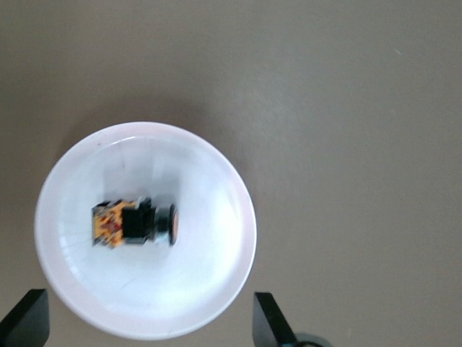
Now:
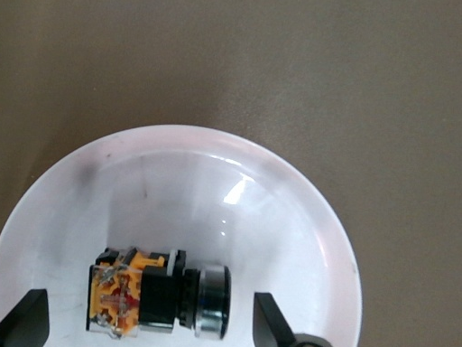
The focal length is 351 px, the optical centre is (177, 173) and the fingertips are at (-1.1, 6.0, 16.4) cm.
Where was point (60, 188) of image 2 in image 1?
[71, 167]
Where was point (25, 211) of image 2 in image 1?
[52, 183]
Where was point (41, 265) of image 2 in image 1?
[65, 215]
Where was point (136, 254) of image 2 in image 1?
[121, 202]
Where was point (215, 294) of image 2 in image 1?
[164, 219]
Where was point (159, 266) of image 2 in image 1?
[132, 205]
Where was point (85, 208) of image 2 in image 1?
[88, 177]
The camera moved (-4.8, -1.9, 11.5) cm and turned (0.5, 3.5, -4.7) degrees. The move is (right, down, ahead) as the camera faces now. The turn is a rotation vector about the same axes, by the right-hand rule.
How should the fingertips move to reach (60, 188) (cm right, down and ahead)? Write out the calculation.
In image 1: (71, 167)
Lens distortion: small
Corrected for the turn = (71, 167) rotated by (-0.5, -3.5, 4.7) degrees = (48, 160)
Shift in y = 160 - 188 = -28 px
Pixels from centre = 160 - 173 = -13 px
Depth = (focal length * move down - pixels from centre * move ahead) / shift = (351 * (-1.9) - (-13) * 11.5) / (-28) = (-666.9 - (-149.5)) / (-28) = -517.4 / (-28) = 18.5 cm
Right of the camera = (x - centre x) * depth / focal length = (60 - 177) * 18.5 / 351 = -6.2 cm
Down from the camera = (y - centre y) * depth / focal length = (188 - 173) * 18.5 / 351 = 0.8 cm
From the fingertips = (right, down, depth) - fingertips = (-6.2, 0.8, 18.5) - (-1.1, 6.0, 16.4) = (-5.1, -5.2, 2.1) cm
Between the fingers? no
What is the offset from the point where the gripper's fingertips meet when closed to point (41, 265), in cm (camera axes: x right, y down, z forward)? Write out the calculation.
In image 1: (65, 215)
Lens distortion: small
Corrected for the turn = (65, 215) rotated by (-0.5, -3.5, 4.7) degrees = (37, 209)
Shift in y = 209 - 265 = -56 px
Pixels from centre = 209 - 173 = 36 px
Depth = (focal length * move down - pixels from centre * move ahead) / shift = (351 * (-1.9) - 36 * 11.5) / (-56) = (-666.9 - 414) / (-56) = -1080.9 / (-56) = 19.3 cm
Right of the camera = (x - centre x) * depth / focal length = (41 - 177) * 19.3 / 351 = -7.5 cm
Down from the camera = (y - centre y) * depth / focal length = (265 - 173) * 19.3 / 351 = 5.1 cm
From the fingertips = (right, down, depth) - fingertips = (-7.5, 5.1, 19.3) - (-1.1, 6.0, 16.4) = (-6.4, -0.9, 2.9) cm
Between the fingers? no
